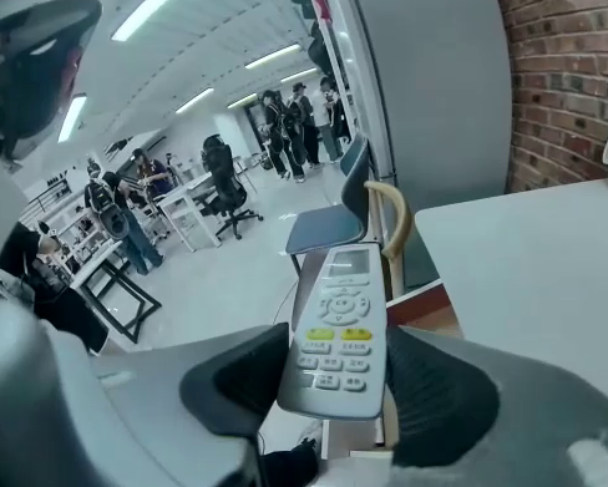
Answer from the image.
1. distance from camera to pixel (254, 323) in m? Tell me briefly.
The depth of pixel (254, 323) is 1.22 m.
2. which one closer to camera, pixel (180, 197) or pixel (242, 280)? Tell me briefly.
Looking at pixel (180, 197) and pixel (242, 280), the camera sits closer to pixel (242, 280).
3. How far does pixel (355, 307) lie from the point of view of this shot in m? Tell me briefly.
From where the picture was taken, pixel (355, 307) is about 0.10 m away.
